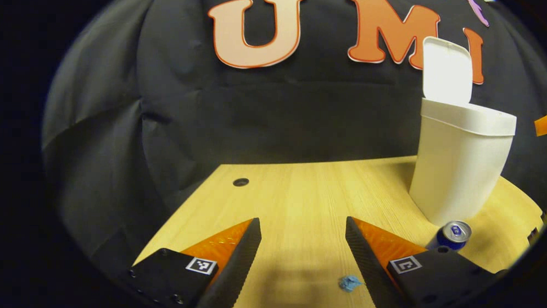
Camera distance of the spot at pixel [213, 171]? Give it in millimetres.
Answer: Roughly 635mm
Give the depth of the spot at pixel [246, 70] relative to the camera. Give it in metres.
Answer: Roughly 0.467m
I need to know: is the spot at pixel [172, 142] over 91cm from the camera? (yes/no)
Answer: No
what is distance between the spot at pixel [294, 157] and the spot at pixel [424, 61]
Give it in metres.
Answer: Roughly 0.501m
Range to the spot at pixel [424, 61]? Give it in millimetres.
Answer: Roughly 229mm
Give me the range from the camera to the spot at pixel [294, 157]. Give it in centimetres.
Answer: Roughly 57.3cm
